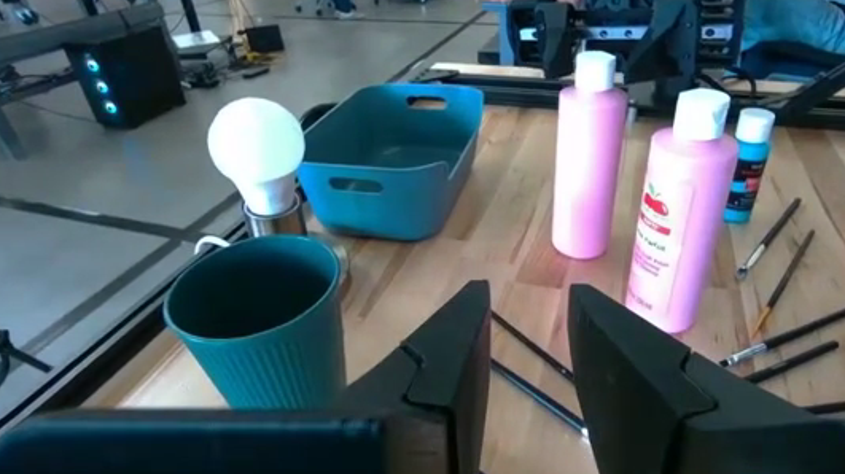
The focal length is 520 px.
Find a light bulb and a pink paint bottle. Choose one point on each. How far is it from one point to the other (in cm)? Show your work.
Light bulb: pixel (253, 135), depth ≈ 31.8 cm
Pink paint bottle: pixel (693, 151), depth ≈ 28.5 cm
Offset in the image plane ≈ 25.9 cm
Depth offset = 31.8 − 28.5 = 3.3 cm
Straight-line distance = √(offset in the image plane² + depth offset²) = √(25.9² + 3.3²) = 26.1 cm
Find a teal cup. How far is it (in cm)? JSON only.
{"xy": [253, 299], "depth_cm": 29.0}
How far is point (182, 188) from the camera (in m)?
2.410
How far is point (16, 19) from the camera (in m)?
3.158
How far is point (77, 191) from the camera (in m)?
2.430
